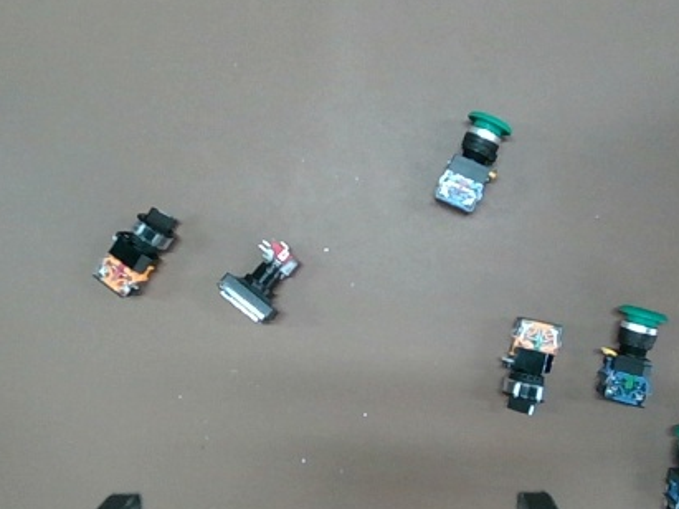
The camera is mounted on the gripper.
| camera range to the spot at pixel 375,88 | 554mm |
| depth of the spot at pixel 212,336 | 562mm |
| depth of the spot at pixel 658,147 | 527mm |
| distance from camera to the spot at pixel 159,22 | 577mm |
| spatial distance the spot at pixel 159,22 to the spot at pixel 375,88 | 200mm |
